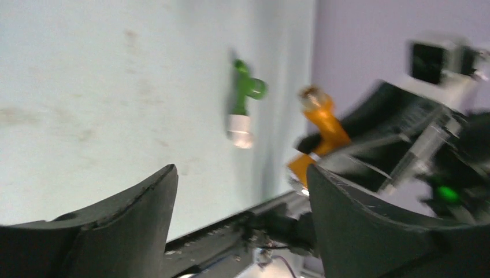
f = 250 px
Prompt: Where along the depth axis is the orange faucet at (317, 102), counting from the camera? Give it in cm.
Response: It's about 20.6 cm away.

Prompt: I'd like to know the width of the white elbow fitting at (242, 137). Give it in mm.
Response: 34 mm

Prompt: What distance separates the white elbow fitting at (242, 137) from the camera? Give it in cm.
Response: That's 43.4 cm.

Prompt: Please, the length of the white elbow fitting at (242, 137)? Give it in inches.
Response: Roughly 2.4 in at its longest.

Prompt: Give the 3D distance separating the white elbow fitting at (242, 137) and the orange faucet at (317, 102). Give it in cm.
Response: The distance is about 23.8 cm.

